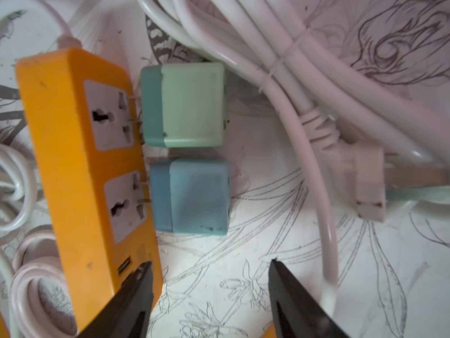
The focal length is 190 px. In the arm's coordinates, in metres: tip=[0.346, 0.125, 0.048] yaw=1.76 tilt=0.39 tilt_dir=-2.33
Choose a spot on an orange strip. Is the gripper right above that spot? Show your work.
Orange strip: at (71, 152)
Where the gripper would land: (225, 233)
Offset right in the image ≈ -0.068 m
Offset up in the image ≈ 0.057 m
Image right, in the arm's axes = (cos(yaw), sin(yaw)) = (cos(1.76), sin(1.76)) = (-0.188, 0.982)
Image up, in the arm's axes = (-sin(yaw), cos(yaw)) = (-0.982, -0.188)
Move = offset right × image right + offset up × image up = -0.068 × (-0.188, 0.982) + 0.057 × (-0.982, -0.188) = (-0.043, -0.077) m
Target = tip + move = (0.346, 0.125) + (-0.043, -0.077) = (0.303, 0.048) m
Length of the move = √((-0.043)² + (-0.077)²) = 0.088 m
Lined up (within 0.02 m)? 0.088 ≥ 0.02, so no
